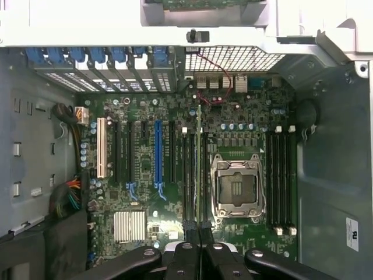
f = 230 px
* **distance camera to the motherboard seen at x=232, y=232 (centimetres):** 34.2
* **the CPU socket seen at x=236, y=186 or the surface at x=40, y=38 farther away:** CPU socket seen at x=236, y=186
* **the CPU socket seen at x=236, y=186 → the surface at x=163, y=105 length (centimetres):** 16.3
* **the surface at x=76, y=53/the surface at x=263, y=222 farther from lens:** surface at x=263, y=222
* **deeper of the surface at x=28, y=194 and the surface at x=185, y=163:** surface at x=185, y=163
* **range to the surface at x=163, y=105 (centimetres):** 34.5
